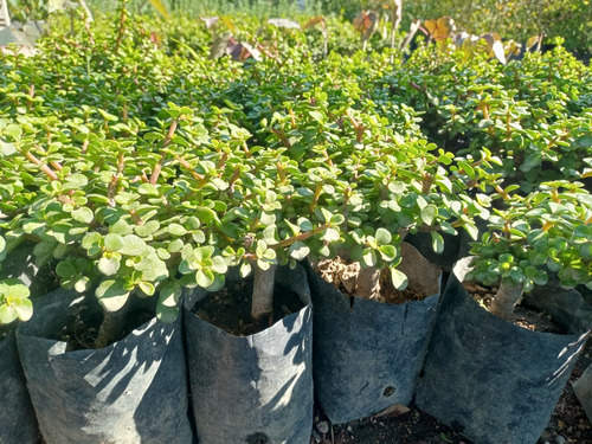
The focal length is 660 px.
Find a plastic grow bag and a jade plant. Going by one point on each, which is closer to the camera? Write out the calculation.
Plastic grow bag: pixel (368, 347), depth ≈ 74.6 cm
Jade plant: pixel (378, 184), depth ≈ 66.2 cm
Depths: 66.2 < 74.6
Closer to the camera: jade plant
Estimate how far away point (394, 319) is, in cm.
72.8
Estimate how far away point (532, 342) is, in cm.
69.1
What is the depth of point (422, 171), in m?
0.652
